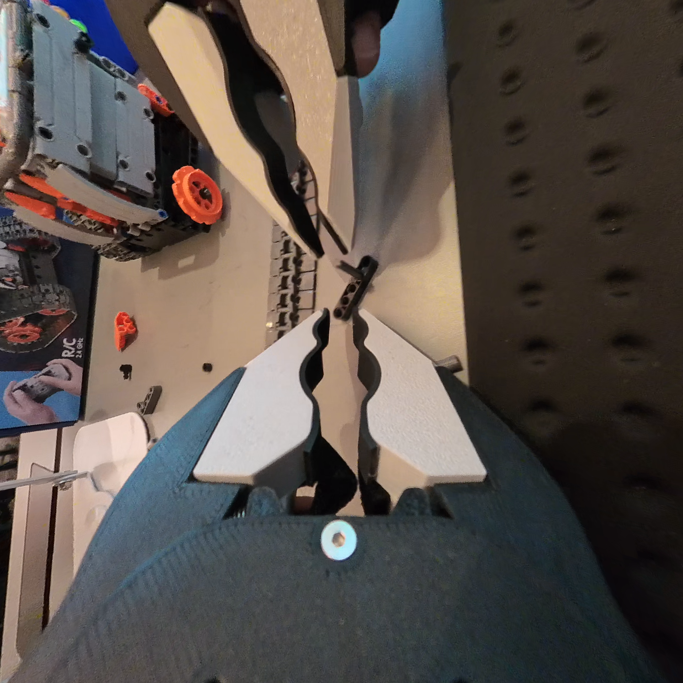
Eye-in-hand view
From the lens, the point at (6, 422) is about 29.3 centimeters away.
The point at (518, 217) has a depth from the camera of 11.0 centimeters.
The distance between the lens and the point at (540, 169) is 10.7 centimeters.
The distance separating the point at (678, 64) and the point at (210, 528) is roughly 18.1 centimeters.
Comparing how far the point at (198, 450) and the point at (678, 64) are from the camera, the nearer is the point at (198, 450).
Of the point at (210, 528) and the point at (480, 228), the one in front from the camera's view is the point at (210, 528).
